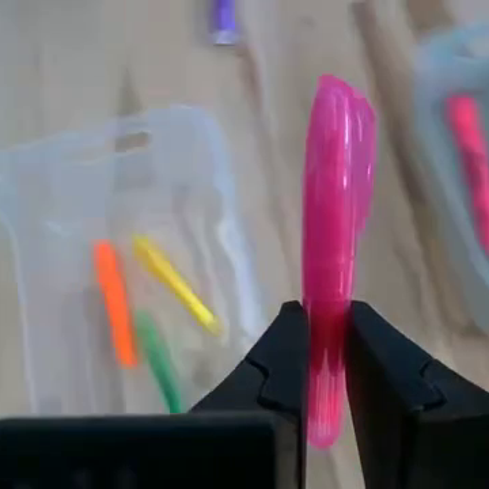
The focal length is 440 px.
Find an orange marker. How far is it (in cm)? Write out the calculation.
Pixel: (107, 265)
Edges: (101, 239), (131, 366)
Size in the image = sqrt((131 - 101)**2 + (366 - 239)**2) = 130 px
Physical size ~ 9.0 cm
Depth = focal length * physical size / size in the image = 440 * 9.0 / 130 = 30.5 cm
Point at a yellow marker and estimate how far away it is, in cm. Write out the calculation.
Pixel: (156, 262)
Edges: (134, 238), (220, 332)
Size in the image = sqrt((220 - 134)**2 + (332 - 238)**2) = 127 px
Physical size ~ 9.4 cm
Depth = focal length * physical size / size in the image = 440 * 9.4 / 127 = 32.6 cm
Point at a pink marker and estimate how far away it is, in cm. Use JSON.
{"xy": [463, 114], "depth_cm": 32.2}
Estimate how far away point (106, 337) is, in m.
0.304
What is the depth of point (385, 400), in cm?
6.8
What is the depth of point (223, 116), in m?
0.348
